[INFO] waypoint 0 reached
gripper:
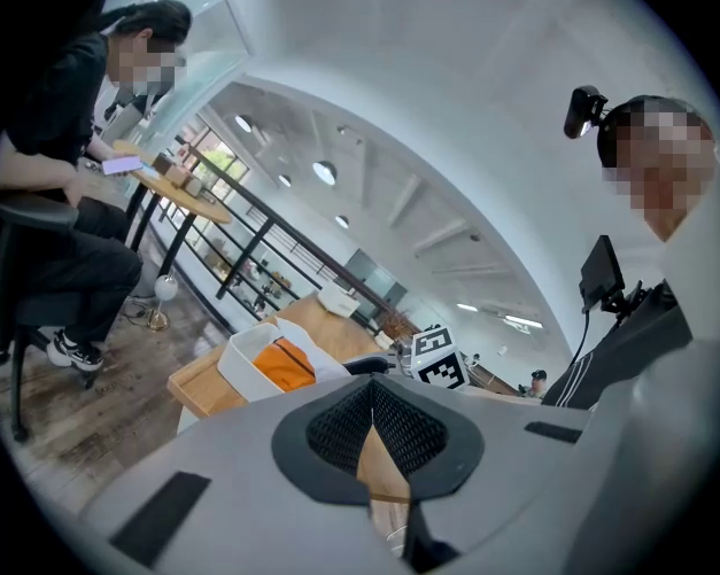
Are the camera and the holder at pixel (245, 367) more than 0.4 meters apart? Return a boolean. False
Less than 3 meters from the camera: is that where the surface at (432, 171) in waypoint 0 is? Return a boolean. True
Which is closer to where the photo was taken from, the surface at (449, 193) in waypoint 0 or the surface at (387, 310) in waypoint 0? surface at (387, 310) in waypoint 0
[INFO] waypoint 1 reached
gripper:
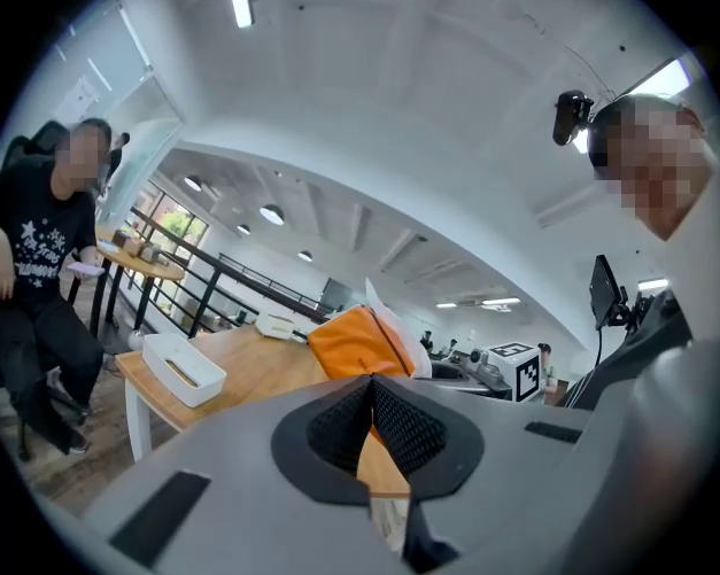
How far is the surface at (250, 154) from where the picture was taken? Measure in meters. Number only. 1.59
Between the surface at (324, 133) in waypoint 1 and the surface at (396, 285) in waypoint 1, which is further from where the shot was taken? surface at (396, 285) in waypoint 1
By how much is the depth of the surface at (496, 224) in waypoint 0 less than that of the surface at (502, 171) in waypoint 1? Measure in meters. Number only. 0.47
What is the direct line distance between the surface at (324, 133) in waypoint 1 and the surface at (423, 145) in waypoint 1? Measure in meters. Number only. 1.31
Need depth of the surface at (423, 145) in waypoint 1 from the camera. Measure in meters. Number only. 1.89
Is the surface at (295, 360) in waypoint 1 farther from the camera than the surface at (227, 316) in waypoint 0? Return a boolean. False
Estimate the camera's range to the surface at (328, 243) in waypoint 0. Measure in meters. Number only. 7.42
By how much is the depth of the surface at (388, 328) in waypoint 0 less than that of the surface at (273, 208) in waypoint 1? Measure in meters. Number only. 2.10
